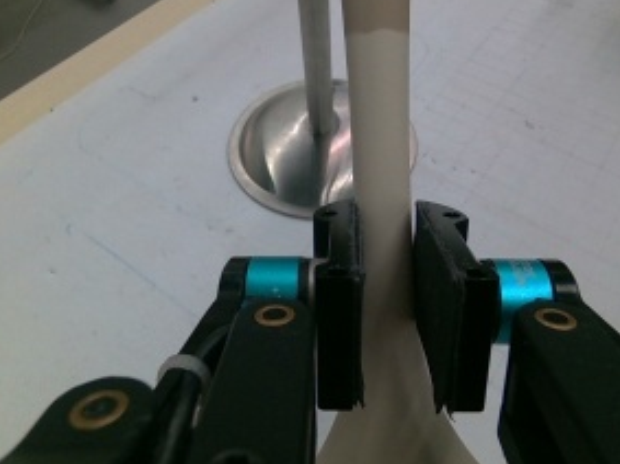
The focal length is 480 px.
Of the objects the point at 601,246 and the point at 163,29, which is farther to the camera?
the point at 163,29

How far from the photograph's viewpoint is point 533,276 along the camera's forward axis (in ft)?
0.252

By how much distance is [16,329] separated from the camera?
0.310 metres

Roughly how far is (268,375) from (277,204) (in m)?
0.290

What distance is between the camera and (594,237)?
319 millimetres

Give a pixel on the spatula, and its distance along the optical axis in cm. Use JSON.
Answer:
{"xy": [380, 219], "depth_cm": 9.7}

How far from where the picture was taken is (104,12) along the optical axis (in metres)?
1.608

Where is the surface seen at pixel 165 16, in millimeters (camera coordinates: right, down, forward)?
(-146, -220, 485)

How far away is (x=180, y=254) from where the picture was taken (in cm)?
33.2

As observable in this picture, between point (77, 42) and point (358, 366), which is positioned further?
point (77, 42)

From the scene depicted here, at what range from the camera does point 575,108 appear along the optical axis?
0.386 meters

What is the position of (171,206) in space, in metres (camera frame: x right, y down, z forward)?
(-0.100, -0.019, 0.355)

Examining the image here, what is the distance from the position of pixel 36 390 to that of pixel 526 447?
29.8 centimetres

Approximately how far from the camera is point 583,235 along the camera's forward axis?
321 mm

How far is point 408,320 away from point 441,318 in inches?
0.97

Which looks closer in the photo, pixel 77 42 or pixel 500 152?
pixel 500 152

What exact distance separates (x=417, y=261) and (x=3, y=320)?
30.7 cm

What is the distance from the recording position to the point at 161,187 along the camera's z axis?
366 mm
